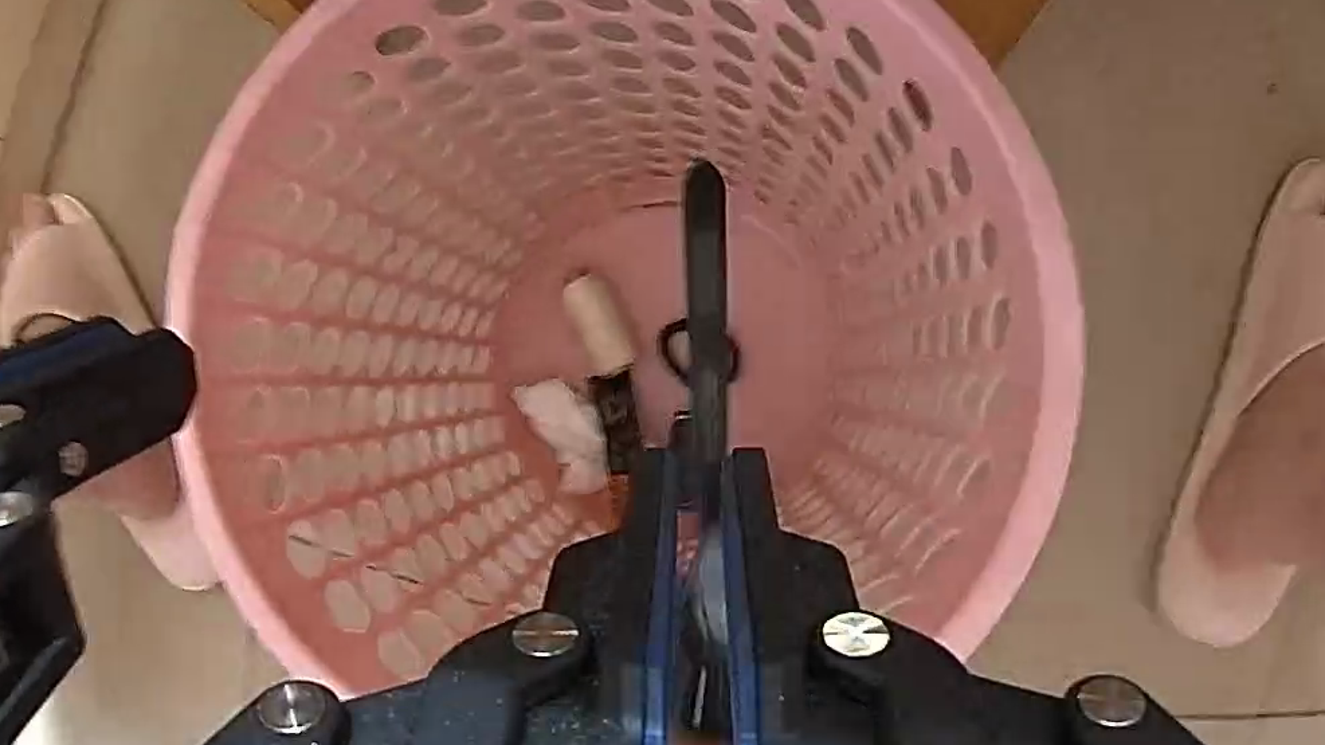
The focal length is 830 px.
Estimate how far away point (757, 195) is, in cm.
38.0
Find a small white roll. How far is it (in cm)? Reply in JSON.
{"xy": [590, 304], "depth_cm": 39.2}
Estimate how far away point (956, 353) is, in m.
0.240
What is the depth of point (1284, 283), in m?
0.354
